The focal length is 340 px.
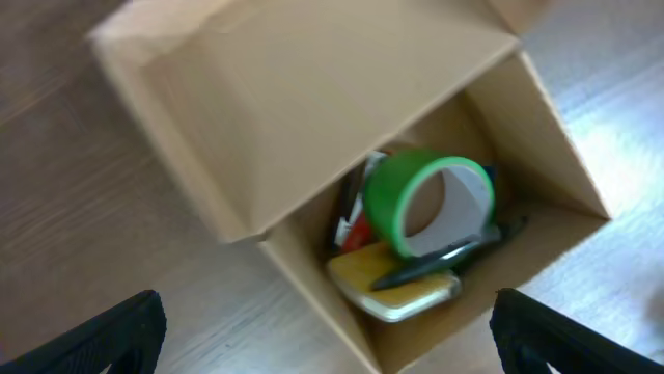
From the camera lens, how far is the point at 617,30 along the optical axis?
11.65 inches

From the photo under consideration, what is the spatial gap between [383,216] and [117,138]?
229 millimetres

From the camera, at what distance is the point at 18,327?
0.305 metres

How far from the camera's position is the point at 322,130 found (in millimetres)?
203

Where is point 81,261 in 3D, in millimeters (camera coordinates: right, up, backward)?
(-225, -65, -298)

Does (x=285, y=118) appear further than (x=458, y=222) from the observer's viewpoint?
No

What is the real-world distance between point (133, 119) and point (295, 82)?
0.162 m

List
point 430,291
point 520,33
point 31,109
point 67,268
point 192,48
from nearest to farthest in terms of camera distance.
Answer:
point 520,33, point 192,48, point 430,291, point 31,109, point 67,268

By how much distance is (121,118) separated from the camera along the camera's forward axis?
0.913 feet

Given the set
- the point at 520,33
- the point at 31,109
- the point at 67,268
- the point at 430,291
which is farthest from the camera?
the point at 67,268

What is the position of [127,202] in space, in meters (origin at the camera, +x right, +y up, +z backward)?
(-0.180, -0.012, -0.292)

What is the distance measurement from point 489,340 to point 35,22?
1.622 ft

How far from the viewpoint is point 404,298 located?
22.5cm

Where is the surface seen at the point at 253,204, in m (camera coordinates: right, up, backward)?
(-0.048, -0.010, -0.204)

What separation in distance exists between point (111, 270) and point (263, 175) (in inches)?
7.99

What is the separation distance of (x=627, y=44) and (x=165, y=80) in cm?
38.4

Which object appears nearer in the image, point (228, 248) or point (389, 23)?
point (389, 23)

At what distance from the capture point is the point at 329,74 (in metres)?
0.203

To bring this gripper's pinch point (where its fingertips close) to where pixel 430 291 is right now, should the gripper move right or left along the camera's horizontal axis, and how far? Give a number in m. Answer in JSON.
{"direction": "right", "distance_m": 0.069}

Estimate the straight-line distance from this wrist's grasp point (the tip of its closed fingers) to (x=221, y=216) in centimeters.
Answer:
11.4

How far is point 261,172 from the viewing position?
8.06 inches

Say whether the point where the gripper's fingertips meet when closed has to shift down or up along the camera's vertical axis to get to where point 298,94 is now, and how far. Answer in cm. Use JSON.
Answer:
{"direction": "up", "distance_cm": 9.1}

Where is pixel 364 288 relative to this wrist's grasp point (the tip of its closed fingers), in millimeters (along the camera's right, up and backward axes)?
(23, -37, -142)

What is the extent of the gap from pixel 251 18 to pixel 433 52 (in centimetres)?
11.3

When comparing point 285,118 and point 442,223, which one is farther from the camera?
point 442,223

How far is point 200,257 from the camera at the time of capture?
12.05 inches

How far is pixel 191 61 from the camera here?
0.211 m
